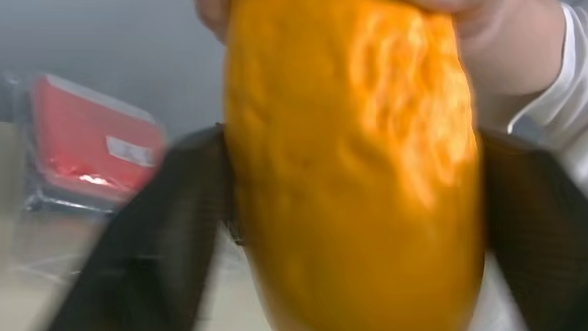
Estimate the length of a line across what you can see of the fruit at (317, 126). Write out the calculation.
Real span ~ 5.1 cm
Edges: (226, 139), (471, 106)
Apparent span = sqrt((471 - 226)**2 + (139 - 106)**2) = 247 px
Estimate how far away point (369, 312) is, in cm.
6.9
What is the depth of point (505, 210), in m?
0.076
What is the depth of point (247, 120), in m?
0.079
